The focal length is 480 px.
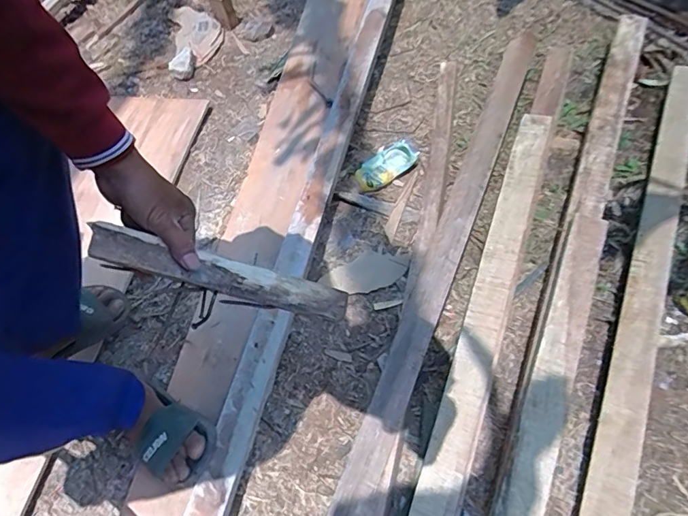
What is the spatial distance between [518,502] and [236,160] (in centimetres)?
89.0

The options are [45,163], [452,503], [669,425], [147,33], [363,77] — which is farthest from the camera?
[147,33]

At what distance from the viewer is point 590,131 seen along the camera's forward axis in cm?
97.6

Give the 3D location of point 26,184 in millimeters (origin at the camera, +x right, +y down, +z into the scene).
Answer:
(-374, -86, 535)

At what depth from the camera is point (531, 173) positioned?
0.88m

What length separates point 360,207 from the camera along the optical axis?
103.6 centimetres

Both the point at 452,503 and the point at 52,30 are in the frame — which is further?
the point at 452,503

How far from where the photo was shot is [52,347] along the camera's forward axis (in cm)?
71.5

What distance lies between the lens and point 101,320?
814 mm

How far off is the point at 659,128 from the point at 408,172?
522 mm

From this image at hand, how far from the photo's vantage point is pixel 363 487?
2.213 ft

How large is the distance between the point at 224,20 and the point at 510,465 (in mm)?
1393

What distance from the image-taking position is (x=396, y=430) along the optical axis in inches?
28.82

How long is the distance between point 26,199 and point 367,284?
1.966 feet

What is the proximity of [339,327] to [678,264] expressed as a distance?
604 millimetres

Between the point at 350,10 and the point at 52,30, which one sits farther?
the point at 350,10

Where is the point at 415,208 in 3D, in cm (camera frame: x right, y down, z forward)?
(14.8, -10.4, 101.3)

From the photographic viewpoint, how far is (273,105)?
1217mm

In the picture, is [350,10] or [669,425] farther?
[350,10]

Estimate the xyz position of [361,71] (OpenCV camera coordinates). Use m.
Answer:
(0.038, -0.430, 1.104)

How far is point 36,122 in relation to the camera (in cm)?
41.1

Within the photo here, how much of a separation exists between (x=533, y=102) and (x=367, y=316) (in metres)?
0.62

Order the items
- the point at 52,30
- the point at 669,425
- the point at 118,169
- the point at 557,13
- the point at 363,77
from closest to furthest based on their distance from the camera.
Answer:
the point at 52,30 → the point at 118,169 → the point at 669,425 → the point at 363,77 → the point at 557,13
